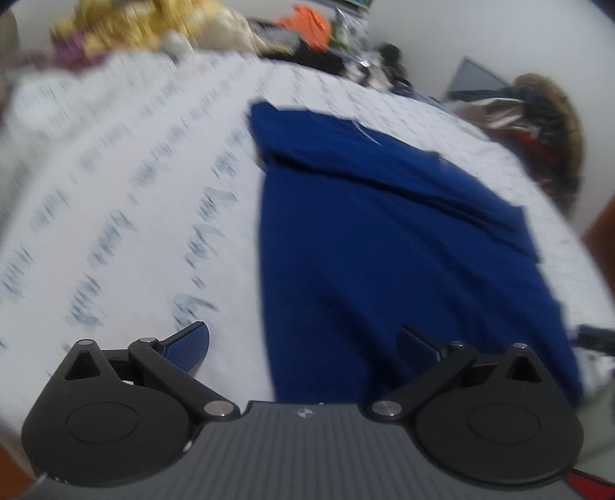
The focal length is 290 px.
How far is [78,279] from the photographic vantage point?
0.136 meters

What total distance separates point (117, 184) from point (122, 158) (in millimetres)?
41

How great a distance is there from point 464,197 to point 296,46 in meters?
0.927

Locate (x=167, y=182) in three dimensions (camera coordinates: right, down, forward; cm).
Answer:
(-11.4, -6.4, 21.6)

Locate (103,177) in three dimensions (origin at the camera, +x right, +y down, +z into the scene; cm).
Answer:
(-16.9, -7.0, 19.3)

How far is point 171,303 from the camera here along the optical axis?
153 millimetres

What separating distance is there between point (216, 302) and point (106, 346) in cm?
7.1

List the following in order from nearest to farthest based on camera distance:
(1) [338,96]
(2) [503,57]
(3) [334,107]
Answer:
(3) [334,107] → (1) [338,96] → (2) [503,57]

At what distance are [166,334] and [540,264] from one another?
1.676 feet

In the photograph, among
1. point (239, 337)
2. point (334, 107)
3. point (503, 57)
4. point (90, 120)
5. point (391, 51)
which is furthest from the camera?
point (391, 51)

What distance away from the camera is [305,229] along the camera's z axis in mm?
222

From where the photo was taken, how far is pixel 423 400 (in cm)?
6.2

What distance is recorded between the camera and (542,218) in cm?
53.4

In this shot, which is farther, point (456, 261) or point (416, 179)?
point (416, 179)

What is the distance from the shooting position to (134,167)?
0.701 feet

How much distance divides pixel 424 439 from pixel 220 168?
0.257m

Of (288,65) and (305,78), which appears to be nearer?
(305,78)

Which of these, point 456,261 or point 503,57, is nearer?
point 456,261

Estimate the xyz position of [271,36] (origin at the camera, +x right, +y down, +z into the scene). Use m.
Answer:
(-0.118, -0.834, 0.833)

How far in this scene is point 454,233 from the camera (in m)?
0.295

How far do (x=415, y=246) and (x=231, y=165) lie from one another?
0.621 feet

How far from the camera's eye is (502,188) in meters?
0.535

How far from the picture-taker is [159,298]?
0.152 meters
